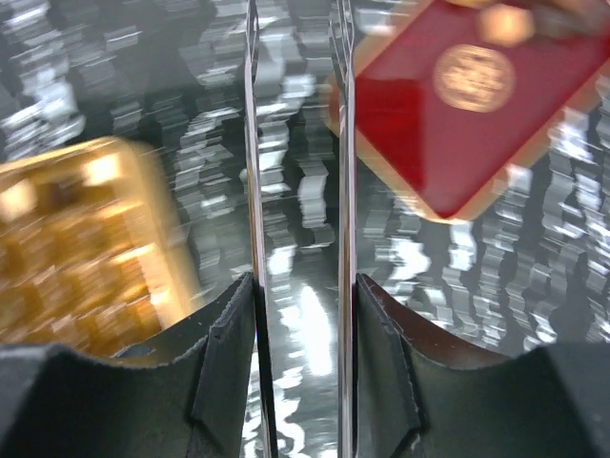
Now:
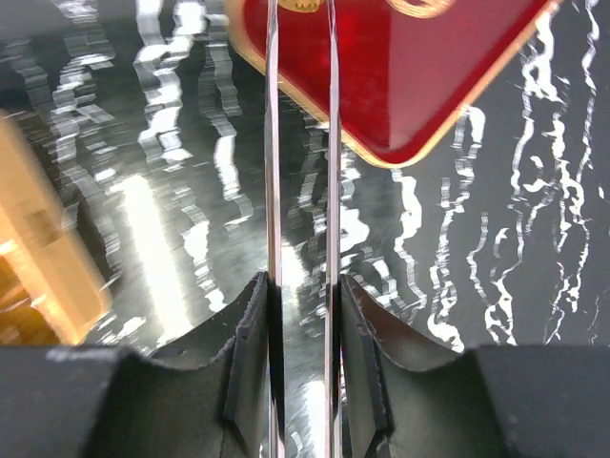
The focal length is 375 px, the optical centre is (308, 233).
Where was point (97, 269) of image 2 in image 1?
[191, 283]
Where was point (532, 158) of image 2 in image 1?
[572, 207]
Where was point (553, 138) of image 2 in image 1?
[590, 191]
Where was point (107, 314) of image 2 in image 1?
hidden
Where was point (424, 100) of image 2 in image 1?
[478, 155]
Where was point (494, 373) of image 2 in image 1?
on the gripper
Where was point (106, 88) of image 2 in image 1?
[222, 134]
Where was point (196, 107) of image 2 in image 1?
[291, 152]
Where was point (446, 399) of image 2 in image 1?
on the gripper
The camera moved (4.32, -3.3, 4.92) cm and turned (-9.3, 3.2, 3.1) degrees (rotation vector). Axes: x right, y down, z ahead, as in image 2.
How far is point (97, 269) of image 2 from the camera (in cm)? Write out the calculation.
In image 1: (191, 283)
Lens distortion: small
With the camera's turn undone = (191, 283) rotated by (9.3, -3.2, -3.1) degrees = (170, 229)
Disparity in x = 170 - 97 = 73 px
Pixels from centre = 170 - 308 = -138 px
Depth = (focal length × move right - pixels from centre × move ahead) / disparity = (375 × 4.32 - (-138) × 4.92) / 73 = (1620 - (-678.96)) / 73 = 2298.96 / 73 = 31.5 cm
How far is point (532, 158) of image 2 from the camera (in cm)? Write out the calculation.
In image 1: (572, 207)
Lens distortion: small
With the camera's turn undone = (572, 207) rotated by (9.3, -3.2, -3.1) degrees = (545, 133)
Disparity in y = 133 - 158 = -25 px
Pixels from centre = 133 - 233 = -100 px
Depth = (focal length × move down - pixels from centre × move ahead) / disparity = (375 × (-3.3) - (-100) × 4.92) / (-25) = (-1237.5 - (-492)) / (-25) = -745.5 / (-25) = 29.8 cm
